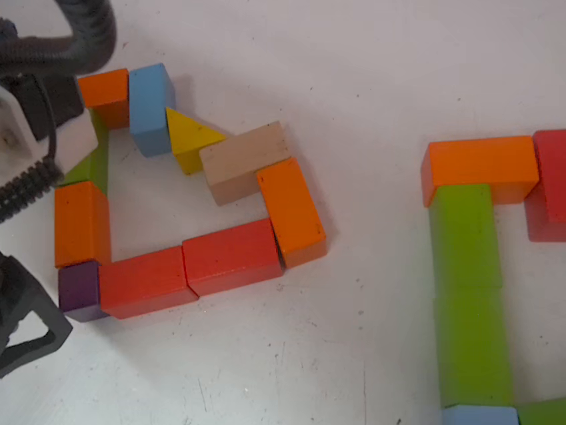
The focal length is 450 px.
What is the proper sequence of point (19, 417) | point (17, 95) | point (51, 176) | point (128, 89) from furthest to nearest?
point (128, 89) → point (19, 417) → point (17, 95) → point (51, 176)

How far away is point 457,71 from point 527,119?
2.38 inches

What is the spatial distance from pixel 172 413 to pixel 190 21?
0.31 metres

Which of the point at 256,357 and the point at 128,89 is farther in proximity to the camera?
the point at 128,89

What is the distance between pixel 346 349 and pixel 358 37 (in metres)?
0.24

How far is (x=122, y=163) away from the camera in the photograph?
1.188 feet

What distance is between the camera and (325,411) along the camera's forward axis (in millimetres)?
270

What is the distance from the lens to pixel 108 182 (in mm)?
356

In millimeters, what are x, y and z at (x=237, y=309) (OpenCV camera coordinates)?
(-33, 63, 302)

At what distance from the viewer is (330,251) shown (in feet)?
1.03

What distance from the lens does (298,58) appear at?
0.39m

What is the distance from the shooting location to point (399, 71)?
0.37m

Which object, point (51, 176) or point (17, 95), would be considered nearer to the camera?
point (51, 176)

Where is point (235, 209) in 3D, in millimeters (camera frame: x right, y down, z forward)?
(-38, -1, 336)

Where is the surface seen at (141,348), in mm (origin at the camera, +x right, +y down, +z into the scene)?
(-100, 89, 298)

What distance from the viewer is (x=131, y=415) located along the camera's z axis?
0.28 m

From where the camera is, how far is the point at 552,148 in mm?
297

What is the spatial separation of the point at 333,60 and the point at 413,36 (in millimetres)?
64

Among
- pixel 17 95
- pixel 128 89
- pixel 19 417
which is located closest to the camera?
pixel 17 95

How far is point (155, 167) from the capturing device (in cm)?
35.7

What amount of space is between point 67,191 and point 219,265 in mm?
131

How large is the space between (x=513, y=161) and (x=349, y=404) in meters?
0.17
